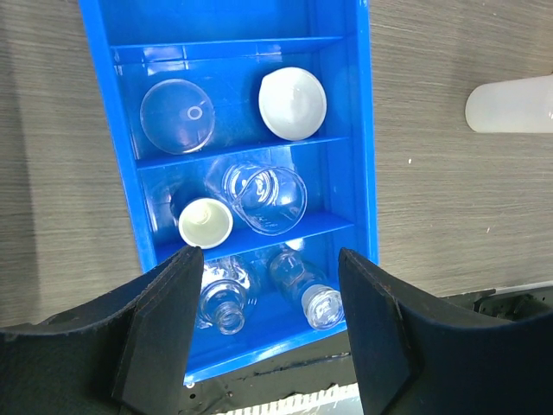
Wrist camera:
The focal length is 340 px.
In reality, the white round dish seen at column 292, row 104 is 6.4 centimeters wide.
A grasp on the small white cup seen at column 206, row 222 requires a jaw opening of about 4.6 centimeters.
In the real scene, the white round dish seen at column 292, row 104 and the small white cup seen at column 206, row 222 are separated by 13.4 centimeters, point to point.
